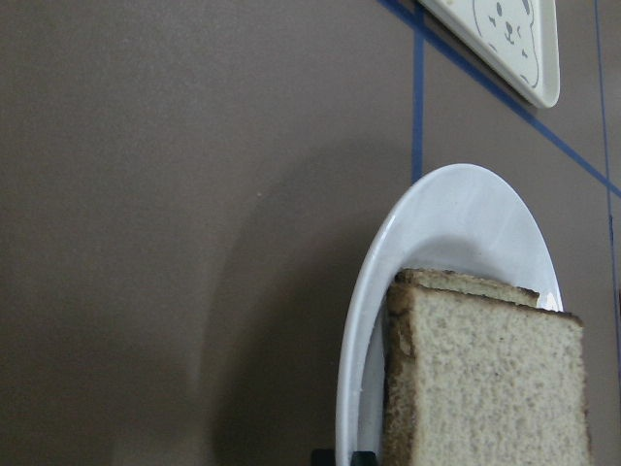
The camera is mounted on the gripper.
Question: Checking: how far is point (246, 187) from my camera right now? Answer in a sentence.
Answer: The camera sees point (246, 187) at a depth of 16.6 cm.

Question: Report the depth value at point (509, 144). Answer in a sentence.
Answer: Seen from the camera, point (509, 144) lies at a depth of 34.0 cm.

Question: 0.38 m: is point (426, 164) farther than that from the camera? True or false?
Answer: False.

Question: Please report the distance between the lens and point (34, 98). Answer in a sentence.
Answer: The z-distance from the camera to point (34, 98) is 12.0 cm.

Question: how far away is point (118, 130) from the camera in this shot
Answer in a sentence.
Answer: Point (118, 130) sits 13.5 cm from the camera.

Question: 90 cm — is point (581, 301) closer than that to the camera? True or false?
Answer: True.

